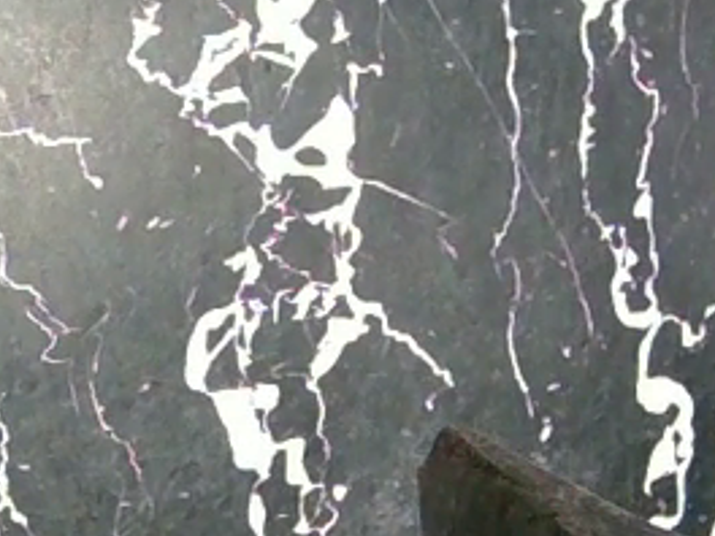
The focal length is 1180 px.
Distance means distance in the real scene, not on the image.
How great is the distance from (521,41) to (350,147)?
0.056m

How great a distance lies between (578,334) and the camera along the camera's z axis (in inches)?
14.25

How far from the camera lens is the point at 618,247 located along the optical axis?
360 mm

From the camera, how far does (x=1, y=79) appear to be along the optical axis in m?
0.217

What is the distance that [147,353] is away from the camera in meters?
0.259

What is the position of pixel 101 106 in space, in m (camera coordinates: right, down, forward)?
(-0.052, -0.033, 0.233)

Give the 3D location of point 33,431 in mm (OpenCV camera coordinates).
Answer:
(-70, 36, 246)

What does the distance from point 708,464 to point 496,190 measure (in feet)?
0.543

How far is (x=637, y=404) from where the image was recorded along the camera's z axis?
1.293 ft

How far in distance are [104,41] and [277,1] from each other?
4.3 cm

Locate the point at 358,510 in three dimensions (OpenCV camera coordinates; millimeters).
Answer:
(-1, 66, 323)

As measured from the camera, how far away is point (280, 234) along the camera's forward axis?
27.5 centimetres

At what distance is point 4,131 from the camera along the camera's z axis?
0.220m

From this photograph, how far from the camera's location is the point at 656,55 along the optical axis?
345mm

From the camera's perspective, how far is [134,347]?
257mm
